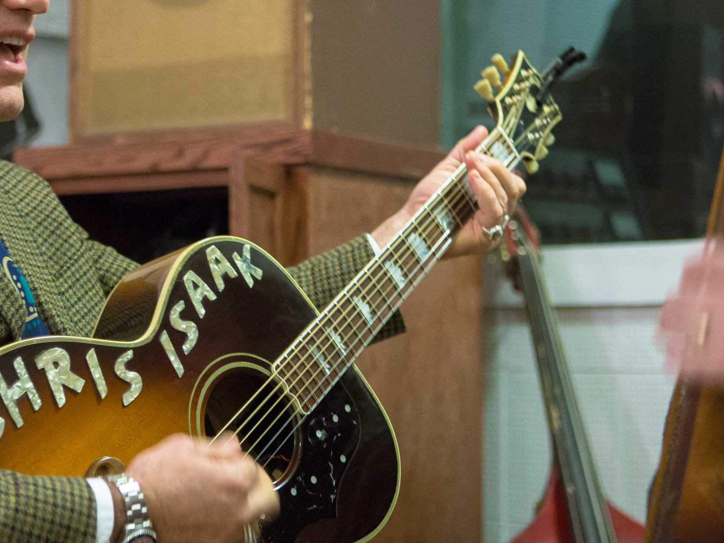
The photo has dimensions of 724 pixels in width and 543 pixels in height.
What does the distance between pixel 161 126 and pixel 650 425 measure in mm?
1095

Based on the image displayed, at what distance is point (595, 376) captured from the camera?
2183 mm

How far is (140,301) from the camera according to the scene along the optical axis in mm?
1206

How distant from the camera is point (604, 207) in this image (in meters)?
2.26

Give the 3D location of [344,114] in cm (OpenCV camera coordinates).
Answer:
(-3, -27, 183)

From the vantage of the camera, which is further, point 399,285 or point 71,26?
point 71,26

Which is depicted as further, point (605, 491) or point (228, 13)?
point (605, 491)

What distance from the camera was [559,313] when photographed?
7.31ft

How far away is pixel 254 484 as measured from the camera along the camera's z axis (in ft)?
3.57

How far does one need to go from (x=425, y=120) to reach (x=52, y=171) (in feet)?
2.29

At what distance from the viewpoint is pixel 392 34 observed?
1.96 m

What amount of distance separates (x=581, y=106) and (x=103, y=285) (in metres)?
1.20

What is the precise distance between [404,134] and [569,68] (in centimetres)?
34

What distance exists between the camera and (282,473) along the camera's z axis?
1263mm

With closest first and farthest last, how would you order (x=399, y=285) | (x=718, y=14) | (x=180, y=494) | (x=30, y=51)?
1. (x=180, y=494)
2. (x=399, y=285)
3. (x=718, y=14)
4. (x=30, y=51)

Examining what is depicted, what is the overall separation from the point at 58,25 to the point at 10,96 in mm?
1409

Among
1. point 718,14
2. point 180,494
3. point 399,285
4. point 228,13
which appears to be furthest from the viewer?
point 718,14

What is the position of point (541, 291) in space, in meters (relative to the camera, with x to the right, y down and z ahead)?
(0.32, 0.03, 1.93)

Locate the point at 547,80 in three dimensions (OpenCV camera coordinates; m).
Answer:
(0.29, -0.30, 1.68)

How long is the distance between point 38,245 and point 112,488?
0.49m

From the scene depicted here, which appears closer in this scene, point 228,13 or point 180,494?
point 180,494

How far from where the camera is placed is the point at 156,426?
113 cm

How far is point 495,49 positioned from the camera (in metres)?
2.46
